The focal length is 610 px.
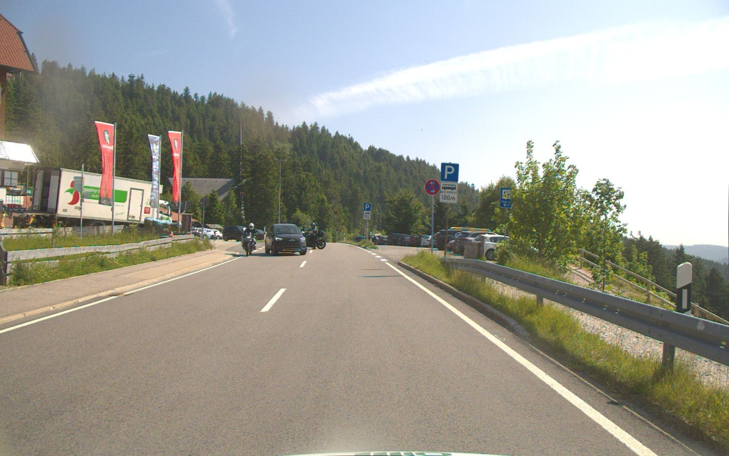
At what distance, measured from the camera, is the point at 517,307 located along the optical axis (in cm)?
1045

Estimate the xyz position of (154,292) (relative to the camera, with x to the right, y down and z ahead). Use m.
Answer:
(-4.95, 1.49, 14.03)

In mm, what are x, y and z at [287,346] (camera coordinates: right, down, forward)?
(-1049, 1479, 7800)

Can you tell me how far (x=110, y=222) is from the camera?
38.7 m

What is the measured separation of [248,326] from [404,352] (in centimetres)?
288

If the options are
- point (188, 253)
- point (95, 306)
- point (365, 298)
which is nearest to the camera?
point (95, 306)

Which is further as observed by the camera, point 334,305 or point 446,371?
point 334,305

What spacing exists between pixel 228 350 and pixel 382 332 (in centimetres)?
234

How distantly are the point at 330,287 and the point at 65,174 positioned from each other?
2611 cm

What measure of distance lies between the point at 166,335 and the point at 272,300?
405 cm

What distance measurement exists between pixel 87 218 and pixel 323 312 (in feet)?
99.3

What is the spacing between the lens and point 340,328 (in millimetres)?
9184

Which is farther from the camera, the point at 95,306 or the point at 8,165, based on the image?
the point at 8,165

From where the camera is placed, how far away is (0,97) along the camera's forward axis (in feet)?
139

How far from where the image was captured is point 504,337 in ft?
28.7

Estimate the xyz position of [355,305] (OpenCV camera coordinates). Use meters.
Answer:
(-0.28, 1.49, 11.78)

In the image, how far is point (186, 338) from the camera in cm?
830

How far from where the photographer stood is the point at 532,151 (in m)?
23.3

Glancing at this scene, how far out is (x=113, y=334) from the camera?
8.52 m

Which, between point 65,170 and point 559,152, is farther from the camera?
point 65,170

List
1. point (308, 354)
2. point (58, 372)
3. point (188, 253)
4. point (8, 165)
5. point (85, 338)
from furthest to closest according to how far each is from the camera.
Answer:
point (8, 165), point (188, 253), point (85, 338), point (308, 354), point (58, 372)

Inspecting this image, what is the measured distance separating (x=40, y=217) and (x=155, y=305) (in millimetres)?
27076

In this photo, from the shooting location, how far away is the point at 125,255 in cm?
2102
